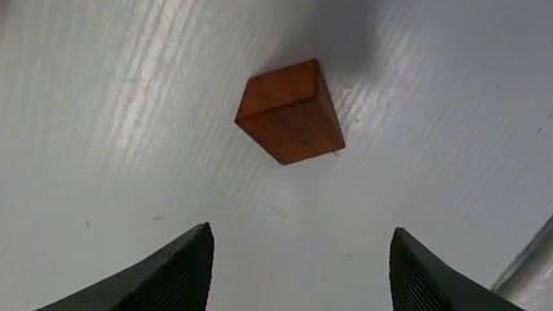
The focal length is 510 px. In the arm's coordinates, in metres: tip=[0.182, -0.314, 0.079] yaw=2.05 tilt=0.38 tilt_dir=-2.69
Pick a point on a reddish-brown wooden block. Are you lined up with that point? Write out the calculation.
Reddish-brown wooden block: at (287, 110)
Where the gripper would land: (303, 148)
Offset right in the picture ≈ -0.005 m
Offset up in the picture ≈ 0.025 m
Picture right, in the arm's axes = (cos(yaw), sin(yaw)) = (cos(2.05), sin(2.05)) = (-0.461, 0.887)
Picture up, in the arm's axes = (-sin(yaw), cos(yaw)) = (-0.887, -0.461)
Move = offset right · picture right + offset up · picture up = -0.005 · (-0.461, 0.887) + 0.025 · (-0.887, -0.461) = (-0.020, -0.016) m
Goal = tip + move = (0.182, -0.314) + (-0.020, -0.016) = (0.162, -0.330) m
Length of the move = √((-0.020)² + (-0.016)²) = 0.026 m
Lined up (within 0.02 m)? 0.026 ≥ 0.02, so no
